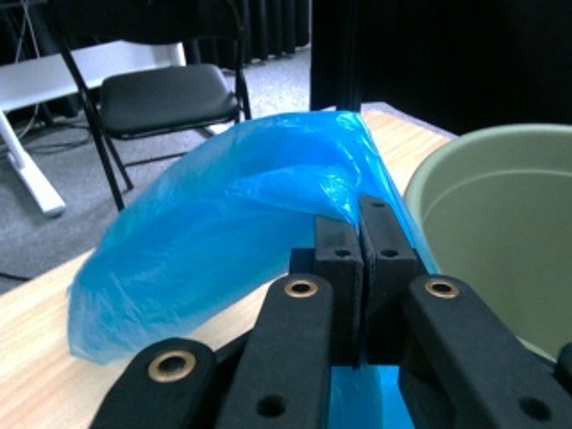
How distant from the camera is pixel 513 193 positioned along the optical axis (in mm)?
246

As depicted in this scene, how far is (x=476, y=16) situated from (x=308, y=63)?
1428mm

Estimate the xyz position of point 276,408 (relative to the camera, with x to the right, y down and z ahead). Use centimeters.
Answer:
(-0.1, 2.5, 5.0)

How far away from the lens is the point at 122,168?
1406 millimetres

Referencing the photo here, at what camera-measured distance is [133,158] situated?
1689mm

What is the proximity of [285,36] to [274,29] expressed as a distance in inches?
3.98

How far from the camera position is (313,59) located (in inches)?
58.72

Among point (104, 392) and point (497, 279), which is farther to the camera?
point (104, 392)

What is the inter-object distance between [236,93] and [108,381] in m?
0.97

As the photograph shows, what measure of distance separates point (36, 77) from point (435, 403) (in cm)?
186.6

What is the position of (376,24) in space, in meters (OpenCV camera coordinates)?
(0.335, -0.704, 1.410)

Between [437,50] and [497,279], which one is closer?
[497,279]

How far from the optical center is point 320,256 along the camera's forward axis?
0.261ft

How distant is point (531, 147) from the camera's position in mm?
235

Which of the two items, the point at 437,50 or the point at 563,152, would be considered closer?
the point at 563,152

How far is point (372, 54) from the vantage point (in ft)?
4.89

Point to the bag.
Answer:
[220,222]

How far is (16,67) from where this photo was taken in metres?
1.50
